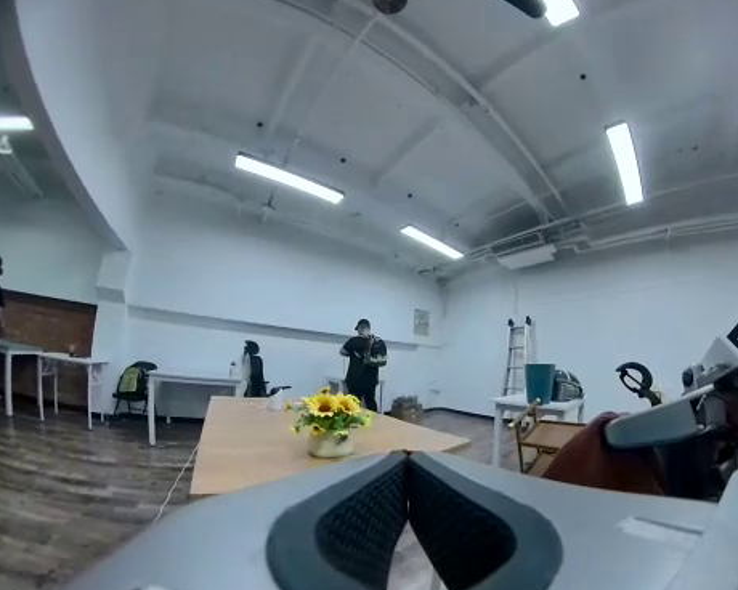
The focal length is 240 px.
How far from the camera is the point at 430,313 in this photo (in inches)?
199.89

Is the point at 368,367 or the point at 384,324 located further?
the point at 384,324

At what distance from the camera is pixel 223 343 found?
3.138 meters

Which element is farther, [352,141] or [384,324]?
[384,324]

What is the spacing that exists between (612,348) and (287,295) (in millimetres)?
4821

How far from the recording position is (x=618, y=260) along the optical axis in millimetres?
2469

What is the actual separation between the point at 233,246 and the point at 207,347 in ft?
4.745

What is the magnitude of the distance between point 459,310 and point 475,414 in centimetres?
215.3

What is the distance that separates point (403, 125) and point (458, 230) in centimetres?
209.6

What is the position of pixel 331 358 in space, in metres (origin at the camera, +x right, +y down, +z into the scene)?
(-0.632, 1.022, 3.880)

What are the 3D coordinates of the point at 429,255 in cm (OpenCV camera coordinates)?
(115.2, -78.5, 463.6)

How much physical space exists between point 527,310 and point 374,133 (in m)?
3.485

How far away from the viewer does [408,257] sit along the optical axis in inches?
175.89

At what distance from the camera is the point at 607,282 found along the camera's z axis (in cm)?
256.1

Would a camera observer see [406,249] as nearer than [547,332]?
No

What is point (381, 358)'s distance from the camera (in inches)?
123.68

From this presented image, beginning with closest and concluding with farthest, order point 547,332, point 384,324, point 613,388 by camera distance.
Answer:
1. point 613,388
2. point 547,332
3. point 384,324

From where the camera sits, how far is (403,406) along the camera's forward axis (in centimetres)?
394.0

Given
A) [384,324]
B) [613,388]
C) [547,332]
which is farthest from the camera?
[384,324]

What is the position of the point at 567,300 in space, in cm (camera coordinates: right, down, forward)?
(306.0, -1.0, 304.6)

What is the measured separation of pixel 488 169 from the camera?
2693 millimetres

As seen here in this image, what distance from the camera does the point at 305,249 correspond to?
12.932 ft

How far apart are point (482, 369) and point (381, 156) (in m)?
3.834
